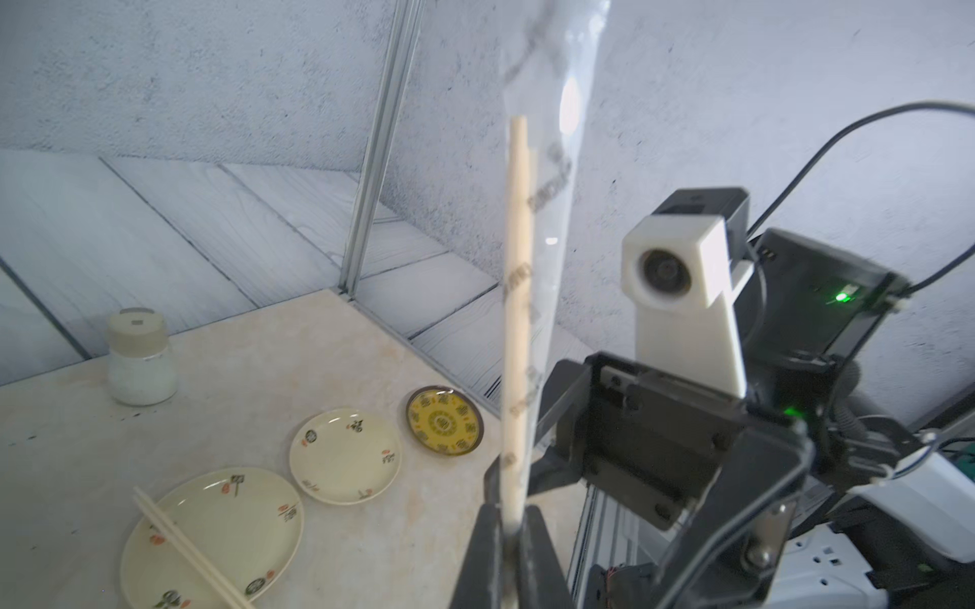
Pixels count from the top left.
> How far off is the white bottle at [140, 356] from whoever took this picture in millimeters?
400
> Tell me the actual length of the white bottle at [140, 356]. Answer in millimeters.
116
